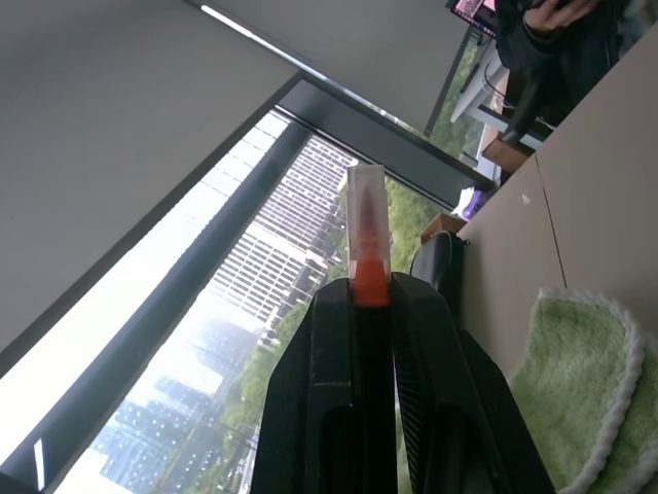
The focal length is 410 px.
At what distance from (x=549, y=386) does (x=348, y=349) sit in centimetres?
28.0

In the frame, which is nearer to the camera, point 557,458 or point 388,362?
point 388,362

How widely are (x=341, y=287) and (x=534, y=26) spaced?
2.813ft

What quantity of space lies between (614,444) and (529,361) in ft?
0.333

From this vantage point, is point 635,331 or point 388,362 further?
point 635,331

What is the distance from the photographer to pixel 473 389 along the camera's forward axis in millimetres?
63

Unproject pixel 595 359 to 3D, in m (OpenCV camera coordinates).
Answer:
(0.171, 0.069, 0.263)

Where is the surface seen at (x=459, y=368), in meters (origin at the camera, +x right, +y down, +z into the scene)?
(0.020, 0.018, 0.065)

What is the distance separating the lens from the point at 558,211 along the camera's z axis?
1.363ft

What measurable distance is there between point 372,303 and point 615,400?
0.222m

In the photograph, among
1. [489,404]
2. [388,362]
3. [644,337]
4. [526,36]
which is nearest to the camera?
[489,404]

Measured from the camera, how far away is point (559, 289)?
1.020 feet

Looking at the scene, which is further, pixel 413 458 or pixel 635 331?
pixel 635 331

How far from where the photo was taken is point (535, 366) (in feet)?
1.031

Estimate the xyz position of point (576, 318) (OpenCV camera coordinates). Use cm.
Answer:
(17.8, 4.8, 29.5)

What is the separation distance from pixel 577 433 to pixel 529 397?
0.057 m

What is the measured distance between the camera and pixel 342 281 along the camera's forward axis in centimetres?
9.1

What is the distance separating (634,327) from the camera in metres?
0.243

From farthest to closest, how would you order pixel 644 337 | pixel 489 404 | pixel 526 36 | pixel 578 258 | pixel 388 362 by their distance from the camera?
pixel 526 36, pixel 578 258, pixel 644 337, pixel 388 362, pixel 489 404

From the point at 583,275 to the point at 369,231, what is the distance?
0.299 m

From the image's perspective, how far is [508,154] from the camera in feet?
3.849

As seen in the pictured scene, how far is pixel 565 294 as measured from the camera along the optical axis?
0.304 m

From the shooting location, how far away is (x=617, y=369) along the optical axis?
0.244 m
